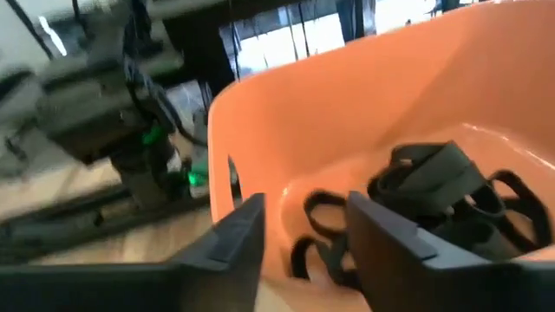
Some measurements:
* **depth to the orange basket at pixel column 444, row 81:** 0.27 m
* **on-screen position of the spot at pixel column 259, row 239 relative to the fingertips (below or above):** below
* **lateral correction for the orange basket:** 0.14 m to the right
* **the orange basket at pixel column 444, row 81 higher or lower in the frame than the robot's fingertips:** higher
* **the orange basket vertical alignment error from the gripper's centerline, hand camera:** 0.03 m up
